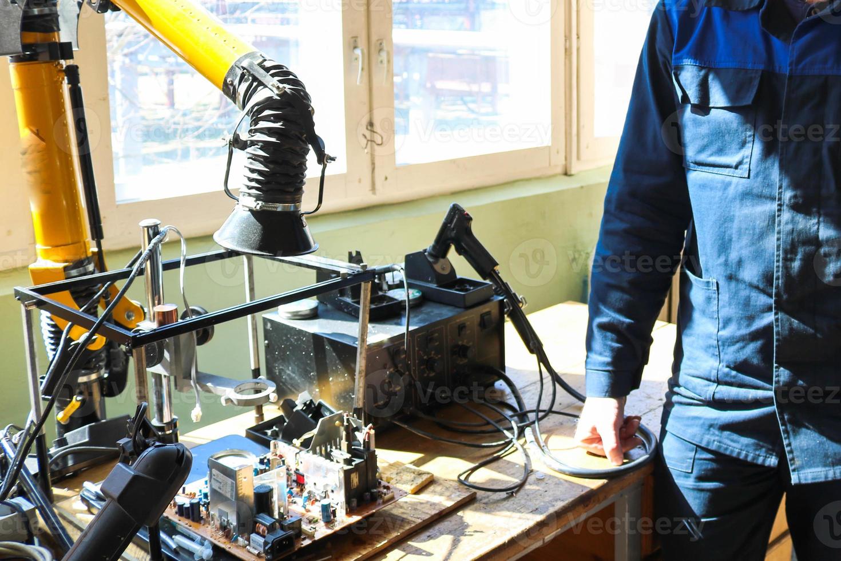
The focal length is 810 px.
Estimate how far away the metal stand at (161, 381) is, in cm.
102.5
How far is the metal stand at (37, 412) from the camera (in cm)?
108.8
